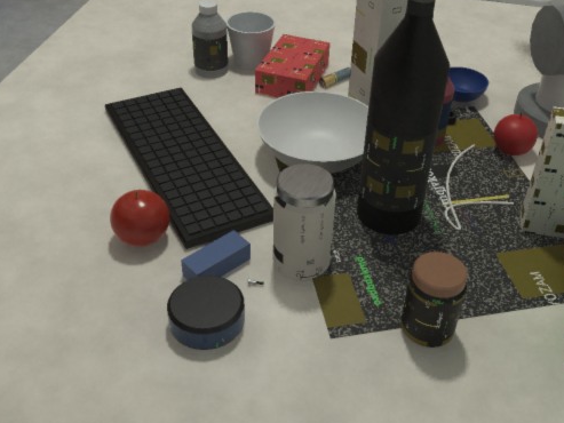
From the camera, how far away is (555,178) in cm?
84.7

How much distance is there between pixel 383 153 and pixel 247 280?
226 millimetres

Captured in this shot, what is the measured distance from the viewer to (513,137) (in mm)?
1006

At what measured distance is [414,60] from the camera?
0.747 meters

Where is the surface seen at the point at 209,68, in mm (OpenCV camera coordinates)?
(-125, -248, 1189)

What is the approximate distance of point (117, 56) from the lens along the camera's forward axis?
125.3 cm

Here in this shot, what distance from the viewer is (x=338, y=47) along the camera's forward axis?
4.272 ft

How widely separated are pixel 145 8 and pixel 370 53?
0.578 meters

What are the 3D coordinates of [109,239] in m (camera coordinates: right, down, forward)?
(-0.220, 0.036, 0.890)

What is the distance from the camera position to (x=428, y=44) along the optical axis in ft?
2.442

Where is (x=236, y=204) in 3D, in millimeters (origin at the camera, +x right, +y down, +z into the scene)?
(-61, -10, 921)

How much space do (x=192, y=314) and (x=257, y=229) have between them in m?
0.192

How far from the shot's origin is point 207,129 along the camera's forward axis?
105.5 cm

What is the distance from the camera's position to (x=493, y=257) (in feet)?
2.867

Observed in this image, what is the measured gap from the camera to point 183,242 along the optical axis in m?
0.876
